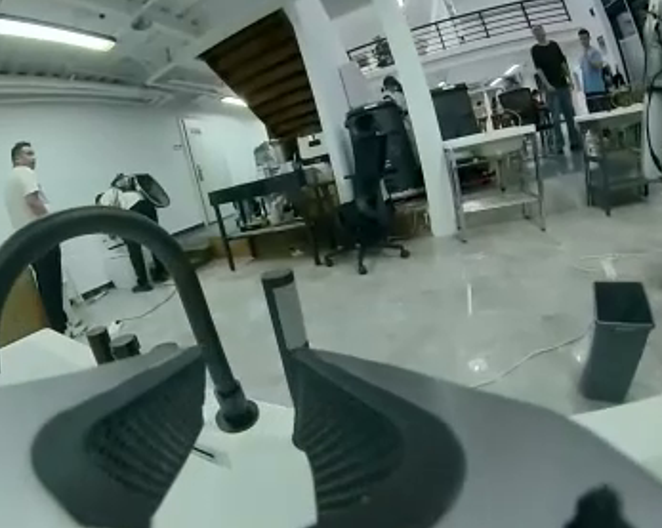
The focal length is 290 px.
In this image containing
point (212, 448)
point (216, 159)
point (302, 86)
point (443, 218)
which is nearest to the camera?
point (212, 448)

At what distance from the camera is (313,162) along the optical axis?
3732mm

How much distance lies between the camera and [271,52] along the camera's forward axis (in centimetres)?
317.2

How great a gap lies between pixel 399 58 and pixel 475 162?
1166 millimetres

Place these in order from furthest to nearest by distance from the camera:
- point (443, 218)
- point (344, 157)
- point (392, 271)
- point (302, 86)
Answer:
point (302, 86)
point (344, 157)
point (443, 218)
point (392, 271)

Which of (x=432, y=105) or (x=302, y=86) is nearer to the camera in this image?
(x=432, y=105)

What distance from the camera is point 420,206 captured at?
9.099 ft

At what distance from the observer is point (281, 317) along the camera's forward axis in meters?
0.246

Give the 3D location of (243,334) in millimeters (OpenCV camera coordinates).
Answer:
(-519, 448, 1726)

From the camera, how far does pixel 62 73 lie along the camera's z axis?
6.701 feet

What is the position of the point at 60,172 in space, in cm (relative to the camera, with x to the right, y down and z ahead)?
(-318.9, -100.2, 232.6)

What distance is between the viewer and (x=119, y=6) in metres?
1.444

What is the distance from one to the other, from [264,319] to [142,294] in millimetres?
1744

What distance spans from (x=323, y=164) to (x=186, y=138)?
2.571 m

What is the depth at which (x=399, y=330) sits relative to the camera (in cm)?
153.3

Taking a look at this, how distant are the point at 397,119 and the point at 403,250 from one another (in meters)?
1.371

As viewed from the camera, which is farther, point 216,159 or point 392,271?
point 216,159

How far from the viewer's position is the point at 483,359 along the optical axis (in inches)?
47.92

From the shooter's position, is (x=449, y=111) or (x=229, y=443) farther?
(x=449, y=111)

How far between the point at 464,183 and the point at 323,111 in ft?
5.487

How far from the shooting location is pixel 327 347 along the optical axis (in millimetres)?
1499

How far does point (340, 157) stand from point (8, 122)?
3875 millimetres

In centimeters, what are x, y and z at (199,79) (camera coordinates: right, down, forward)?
(-199.7, -297.8, 367.2)
